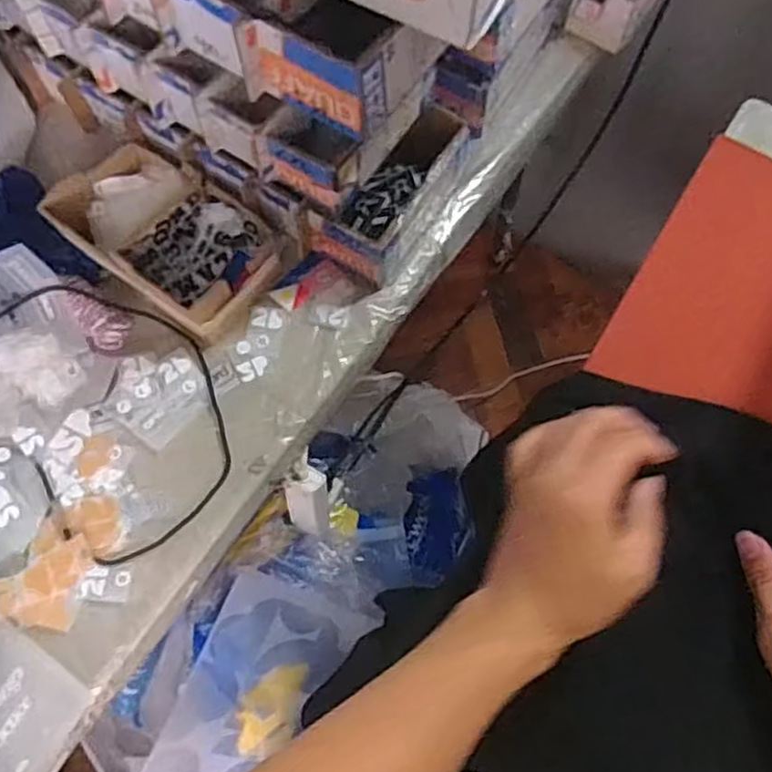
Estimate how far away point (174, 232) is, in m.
0.617
